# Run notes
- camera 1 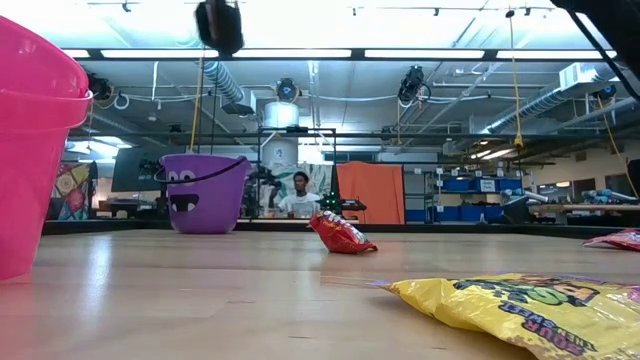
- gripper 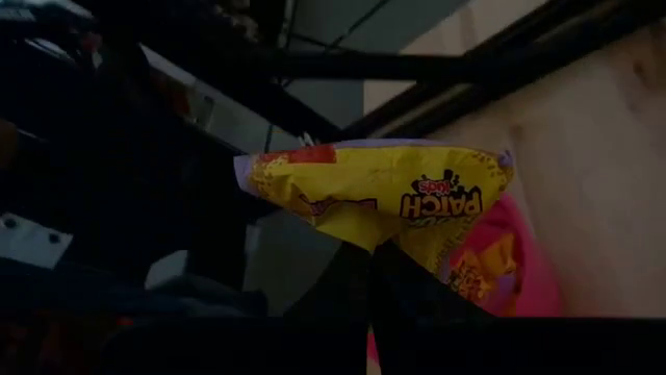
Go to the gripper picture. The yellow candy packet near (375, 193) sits 9 centimetres from the camera.
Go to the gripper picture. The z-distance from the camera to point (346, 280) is 7 centimetres.
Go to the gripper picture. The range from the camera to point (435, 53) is 48 centimetres.
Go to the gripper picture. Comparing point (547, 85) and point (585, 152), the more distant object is point (547, 85).
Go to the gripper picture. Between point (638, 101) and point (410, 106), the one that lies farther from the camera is point (410, 106).
